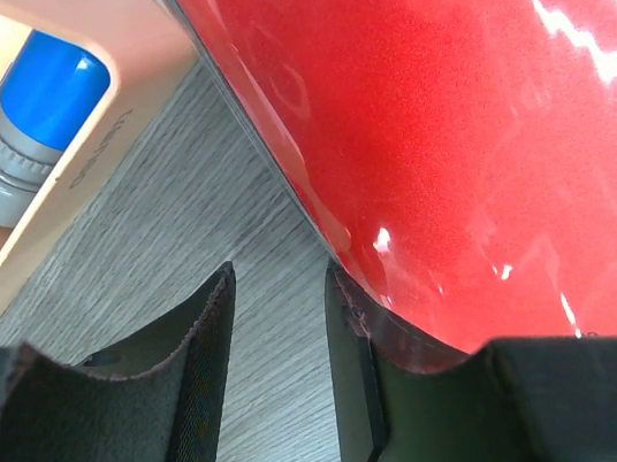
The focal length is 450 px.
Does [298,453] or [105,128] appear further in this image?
[298,453]

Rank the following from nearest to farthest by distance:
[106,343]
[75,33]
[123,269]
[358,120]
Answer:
[75,33], [358,120], [123,269], [106,343]

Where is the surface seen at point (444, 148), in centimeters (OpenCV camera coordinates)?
(3.6, -2.2, 12.1)

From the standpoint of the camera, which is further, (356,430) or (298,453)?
(298,453)

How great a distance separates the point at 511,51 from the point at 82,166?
10.8 cm

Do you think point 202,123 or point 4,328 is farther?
point 4,328

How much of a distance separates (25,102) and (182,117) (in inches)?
1.67

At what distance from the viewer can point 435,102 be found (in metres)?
0.12

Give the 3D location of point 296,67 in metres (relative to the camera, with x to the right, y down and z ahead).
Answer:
(-0.003, -0.043, 0.118)

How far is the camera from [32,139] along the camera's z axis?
0.351 ft

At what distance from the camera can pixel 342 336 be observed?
0.11 meters

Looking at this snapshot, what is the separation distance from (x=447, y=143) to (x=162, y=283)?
0.370 feet

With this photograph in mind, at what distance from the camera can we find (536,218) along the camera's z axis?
0.13 m

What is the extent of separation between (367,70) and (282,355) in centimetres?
11.1

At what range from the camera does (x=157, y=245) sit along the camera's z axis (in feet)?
0.53

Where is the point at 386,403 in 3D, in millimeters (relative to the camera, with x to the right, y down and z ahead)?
(11, 26, 68)

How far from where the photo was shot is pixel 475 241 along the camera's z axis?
0.13 m

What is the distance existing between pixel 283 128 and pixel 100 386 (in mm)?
97

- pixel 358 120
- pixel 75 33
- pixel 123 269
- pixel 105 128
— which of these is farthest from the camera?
pixel 123 269

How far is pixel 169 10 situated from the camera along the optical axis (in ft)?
0.38

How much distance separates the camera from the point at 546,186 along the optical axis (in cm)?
12.2

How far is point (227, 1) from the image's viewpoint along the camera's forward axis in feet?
0.37

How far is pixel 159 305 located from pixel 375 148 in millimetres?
106
